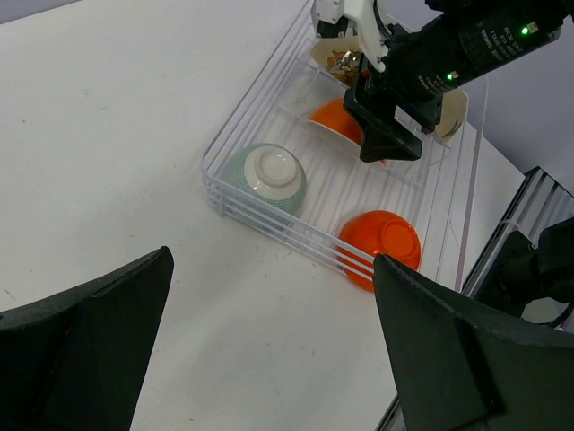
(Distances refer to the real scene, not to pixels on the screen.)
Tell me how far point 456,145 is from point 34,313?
68.6cm

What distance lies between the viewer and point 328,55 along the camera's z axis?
1.606ft

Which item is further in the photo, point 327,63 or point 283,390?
point 327,63

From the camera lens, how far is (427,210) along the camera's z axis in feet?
1.823

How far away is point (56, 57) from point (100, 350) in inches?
20.18

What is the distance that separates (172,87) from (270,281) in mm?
308

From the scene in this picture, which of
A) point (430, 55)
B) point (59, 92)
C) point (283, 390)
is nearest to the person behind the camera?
point (430, 55)

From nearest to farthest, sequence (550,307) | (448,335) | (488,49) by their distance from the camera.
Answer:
(448,335) < (488,49) < (550,307)

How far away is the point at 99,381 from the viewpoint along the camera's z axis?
0.093m

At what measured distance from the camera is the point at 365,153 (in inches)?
15.23

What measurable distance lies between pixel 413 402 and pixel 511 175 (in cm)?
69.1

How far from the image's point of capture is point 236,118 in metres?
0.513

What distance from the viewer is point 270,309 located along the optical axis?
419 mm

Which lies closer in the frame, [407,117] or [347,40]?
[407,117]

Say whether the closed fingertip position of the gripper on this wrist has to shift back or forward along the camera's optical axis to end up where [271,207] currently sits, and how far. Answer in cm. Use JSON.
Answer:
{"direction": "forward", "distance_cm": 23.1}

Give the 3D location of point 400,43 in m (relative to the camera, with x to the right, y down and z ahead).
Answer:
(0.099, -0.150, 0.300)

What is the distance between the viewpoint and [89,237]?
0.388 metres

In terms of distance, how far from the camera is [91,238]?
1.277 ft

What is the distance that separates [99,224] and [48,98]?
0.183m

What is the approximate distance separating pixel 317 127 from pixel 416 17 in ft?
1.083

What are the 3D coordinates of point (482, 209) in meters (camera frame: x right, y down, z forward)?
(0.336, -0.014, 0.596)

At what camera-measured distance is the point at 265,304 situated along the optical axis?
41.9cm

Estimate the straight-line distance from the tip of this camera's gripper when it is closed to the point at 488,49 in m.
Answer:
0.233

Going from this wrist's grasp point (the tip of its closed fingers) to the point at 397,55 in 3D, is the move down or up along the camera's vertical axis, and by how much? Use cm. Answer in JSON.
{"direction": "up", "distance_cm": 15.7}

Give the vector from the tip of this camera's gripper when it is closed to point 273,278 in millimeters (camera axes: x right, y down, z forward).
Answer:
(-10, 58, 285)

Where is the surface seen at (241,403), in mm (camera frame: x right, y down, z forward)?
(-47, 197, 370)

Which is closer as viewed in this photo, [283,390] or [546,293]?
[283,390]
